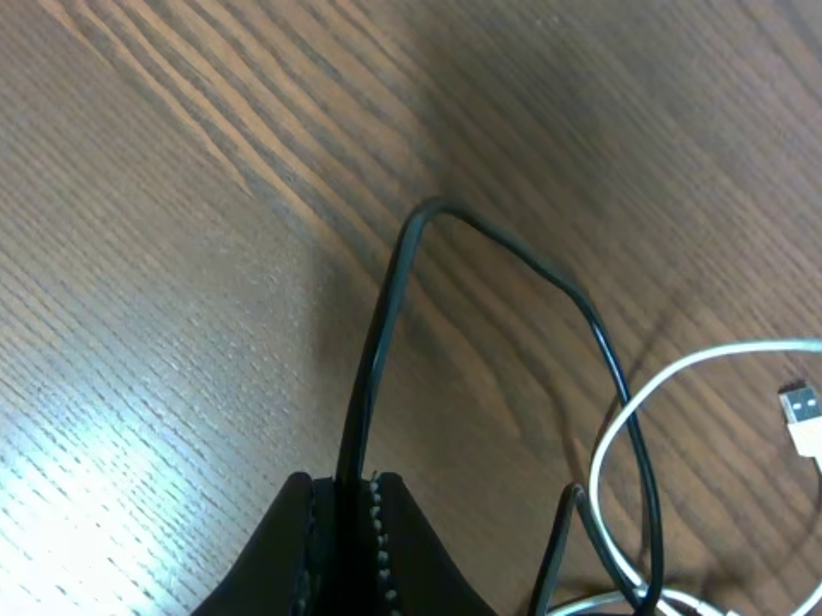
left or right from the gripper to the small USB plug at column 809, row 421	Right
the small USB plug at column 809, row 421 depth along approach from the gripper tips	11 cm
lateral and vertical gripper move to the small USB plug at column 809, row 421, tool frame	Right 19 cm; down 7 cm
